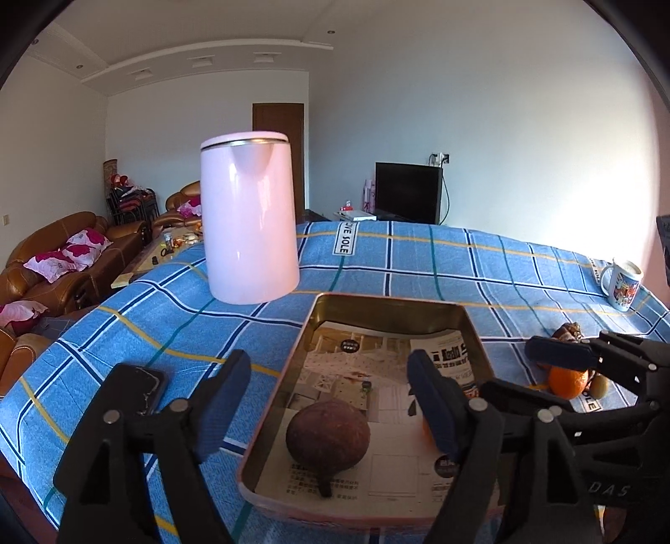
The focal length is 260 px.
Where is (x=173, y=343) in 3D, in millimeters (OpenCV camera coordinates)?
(-171, 64, 243)

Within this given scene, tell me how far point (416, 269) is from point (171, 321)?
14.57 inches

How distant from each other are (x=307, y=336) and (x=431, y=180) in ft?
5.41

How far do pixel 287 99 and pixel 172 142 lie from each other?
2.02 metres

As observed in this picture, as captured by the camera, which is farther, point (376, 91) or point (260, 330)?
point (376, 91)

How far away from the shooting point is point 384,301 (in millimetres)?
248

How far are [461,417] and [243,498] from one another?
13.9cm

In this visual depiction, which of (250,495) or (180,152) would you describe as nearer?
(250,495)

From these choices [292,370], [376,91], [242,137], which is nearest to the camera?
[292,370]

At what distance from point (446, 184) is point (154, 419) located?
193.6 centimetres

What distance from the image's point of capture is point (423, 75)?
139.8 centimetres

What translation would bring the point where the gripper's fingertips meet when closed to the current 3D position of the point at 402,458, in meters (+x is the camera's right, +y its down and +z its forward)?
(0.051, 0.082, 0.009)

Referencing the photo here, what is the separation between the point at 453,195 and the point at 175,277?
176.2cm

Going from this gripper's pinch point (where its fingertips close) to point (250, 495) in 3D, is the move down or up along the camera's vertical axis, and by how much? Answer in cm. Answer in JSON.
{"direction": "down", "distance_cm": 6.0}

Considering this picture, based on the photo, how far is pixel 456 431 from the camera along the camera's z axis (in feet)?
0.21

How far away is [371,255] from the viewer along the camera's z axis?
42.8 cm

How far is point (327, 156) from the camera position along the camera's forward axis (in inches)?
132.64

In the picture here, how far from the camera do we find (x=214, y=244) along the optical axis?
0.30 metres

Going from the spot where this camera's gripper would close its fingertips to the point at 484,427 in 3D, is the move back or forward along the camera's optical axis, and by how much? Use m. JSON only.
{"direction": "back", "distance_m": 0.072}

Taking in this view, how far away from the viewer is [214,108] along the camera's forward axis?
3.04 meters

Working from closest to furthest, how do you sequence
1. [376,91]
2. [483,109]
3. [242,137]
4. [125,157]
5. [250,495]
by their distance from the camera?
1. [250,495]
2. [242,137]
3. [483,109]
4. [376,91]
5. [125,157]

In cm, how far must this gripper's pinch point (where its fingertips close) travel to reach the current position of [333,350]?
11.6

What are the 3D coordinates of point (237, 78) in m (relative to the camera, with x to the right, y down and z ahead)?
(-1.467, -3.375, 2.926)

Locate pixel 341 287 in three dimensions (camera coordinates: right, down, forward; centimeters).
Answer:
(1.9, 0.2, 36.5)

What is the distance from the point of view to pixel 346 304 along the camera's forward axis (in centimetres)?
26.0

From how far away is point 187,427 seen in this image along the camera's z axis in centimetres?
6.3
